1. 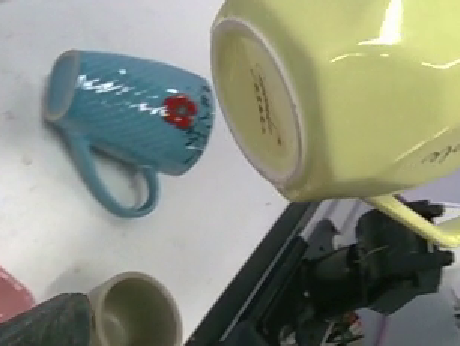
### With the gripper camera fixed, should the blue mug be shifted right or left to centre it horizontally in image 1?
right

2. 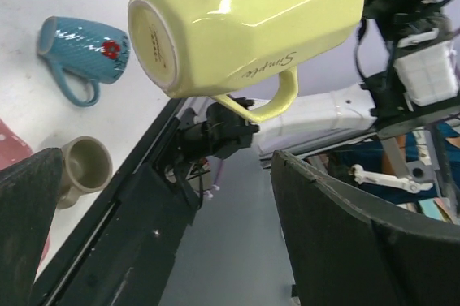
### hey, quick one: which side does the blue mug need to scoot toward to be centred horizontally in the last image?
right

